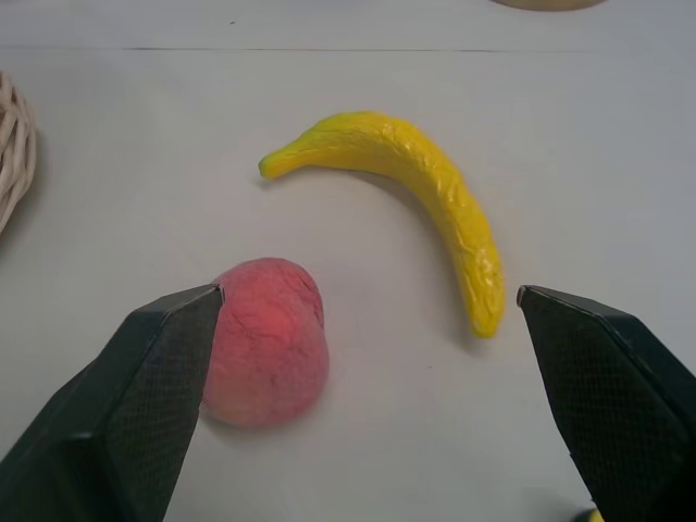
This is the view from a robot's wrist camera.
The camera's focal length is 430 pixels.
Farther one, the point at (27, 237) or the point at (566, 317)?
point at (27, 237)
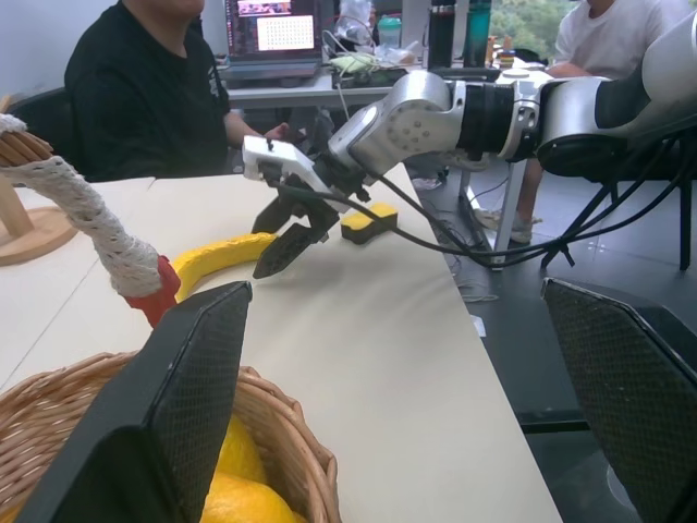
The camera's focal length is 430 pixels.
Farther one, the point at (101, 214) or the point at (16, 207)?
point at (16, 207)
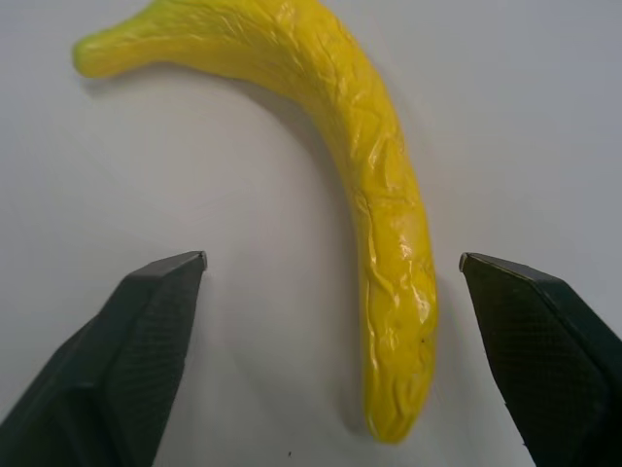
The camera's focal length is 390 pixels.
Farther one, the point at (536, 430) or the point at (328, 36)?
point at (328, 36)
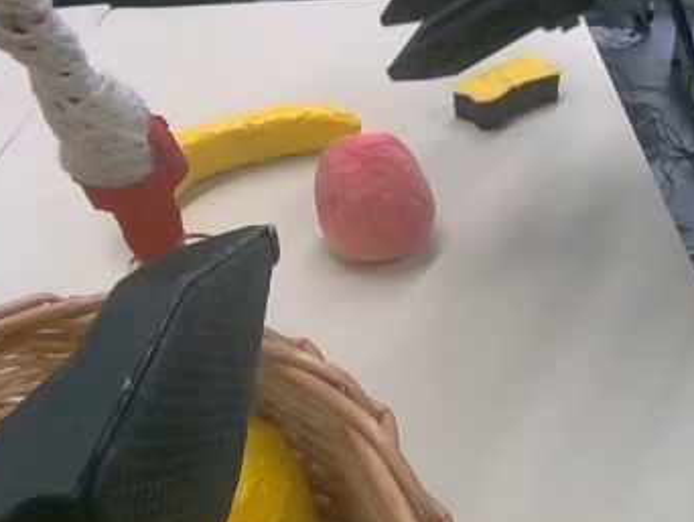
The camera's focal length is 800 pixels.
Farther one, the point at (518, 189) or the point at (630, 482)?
point at (518, 189)
